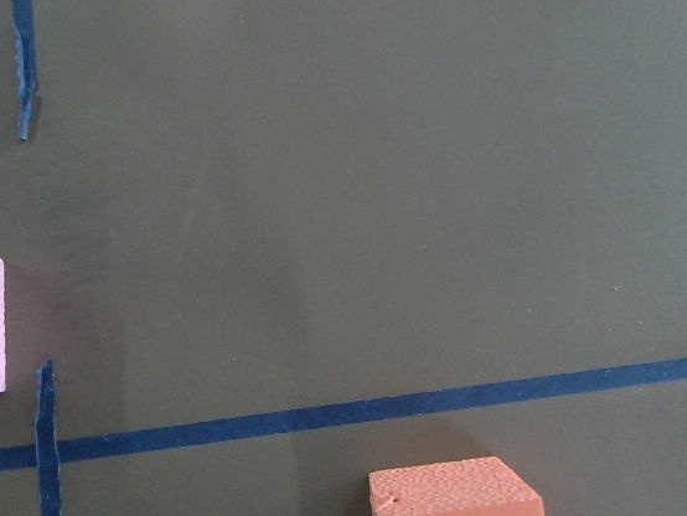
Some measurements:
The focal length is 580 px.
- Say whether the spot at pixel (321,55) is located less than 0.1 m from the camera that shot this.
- No
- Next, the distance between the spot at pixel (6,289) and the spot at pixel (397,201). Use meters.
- Around 0.182 m
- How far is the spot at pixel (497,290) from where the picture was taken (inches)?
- Around 10.5 in
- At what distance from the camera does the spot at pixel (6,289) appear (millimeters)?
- Around 265 mm
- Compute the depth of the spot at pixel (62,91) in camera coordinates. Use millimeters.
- Around 274 mm
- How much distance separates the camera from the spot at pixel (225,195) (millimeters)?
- Around 269 mm
